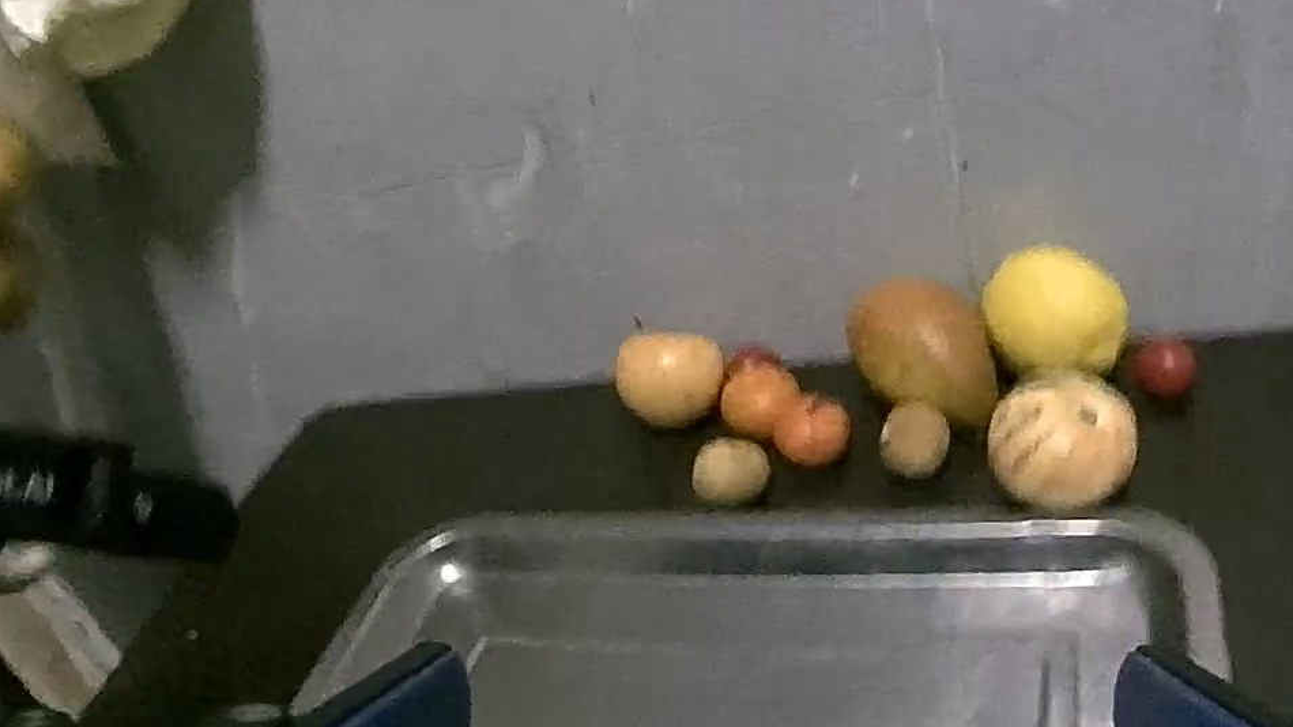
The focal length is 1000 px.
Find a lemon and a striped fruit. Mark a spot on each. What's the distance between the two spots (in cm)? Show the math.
Lemon: at (1056, 309), depth ≈ 38.2 cm
Striped fruit: at (1059, 441), depth ≈ 32.5 cm
Offset across the image ≈ 5.2 cm
Depth offset = 38.2 − 32.5 = 5.7 cm
Distance = √(offset across the image² + depth offset²) = √(5.2² + 5.7²) = 7.7 cm
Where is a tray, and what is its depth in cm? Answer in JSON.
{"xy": [784, 547], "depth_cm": 34.8}
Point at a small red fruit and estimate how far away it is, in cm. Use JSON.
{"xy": [1165, 364], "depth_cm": 37.4}
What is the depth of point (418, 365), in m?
0.557
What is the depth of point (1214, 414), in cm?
36.7
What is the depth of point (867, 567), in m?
0.341
